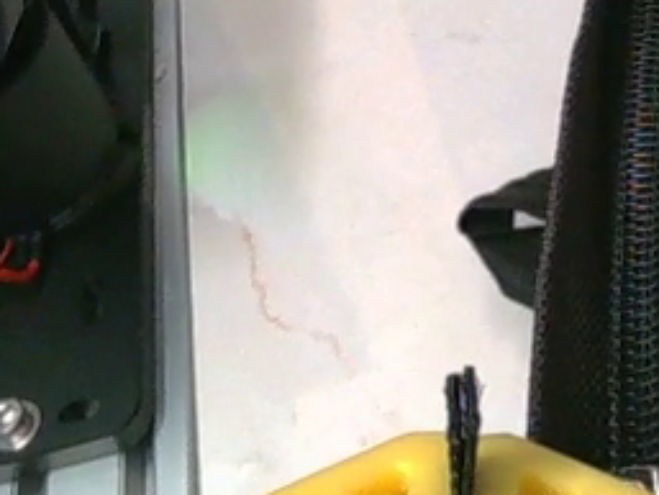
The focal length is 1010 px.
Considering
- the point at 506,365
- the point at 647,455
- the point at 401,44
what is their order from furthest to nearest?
the point at 401,44 → the point at 506,365 → the point at 647,455

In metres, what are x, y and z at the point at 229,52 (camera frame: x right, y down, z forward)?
(-0.036, -0.070, 0.363)

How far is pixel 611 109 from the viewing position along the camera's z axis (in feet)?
0.418

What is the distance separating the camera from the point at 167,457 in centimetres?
28.0

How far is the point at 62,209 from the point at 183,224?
36 millimetres

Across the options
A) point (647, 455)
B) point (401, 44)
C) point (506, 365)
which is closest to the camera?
point (647, 455)

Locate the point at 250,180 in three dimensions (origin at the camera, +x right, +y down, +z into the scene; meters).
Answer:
(-0.025, -0.022, 0.326)

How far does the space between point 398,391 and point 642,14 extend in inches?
6.22

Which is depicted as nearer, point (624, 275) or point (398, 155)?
point (624, 275)

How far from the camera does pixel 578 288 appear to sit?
120 millimetres

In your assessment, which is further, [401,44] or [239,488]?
[401,44]

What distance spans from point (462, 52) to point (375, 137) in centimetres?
4.4

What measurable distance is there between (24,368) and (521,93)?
168mm

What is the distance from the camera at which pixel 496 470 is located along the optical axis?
0.085 m

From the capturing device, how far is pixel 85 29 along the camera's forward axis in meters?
0.362

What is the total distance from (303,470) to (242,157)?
4.34 inches

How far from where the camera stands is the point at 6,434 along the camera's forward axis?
282 millimetres

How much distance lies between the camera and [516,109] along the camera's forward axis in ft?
1.029

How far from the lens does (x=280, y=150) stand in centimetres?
33.0

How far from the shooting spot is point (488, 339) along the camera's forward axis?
10.68 inches

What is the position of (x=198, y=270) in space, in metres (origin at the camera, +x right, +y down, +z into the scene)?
(-0.038, 0.006, 0.312)

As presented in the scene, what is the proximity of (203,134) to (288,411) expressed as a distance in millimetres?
109

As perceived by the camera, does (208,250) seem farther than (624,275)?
Yes
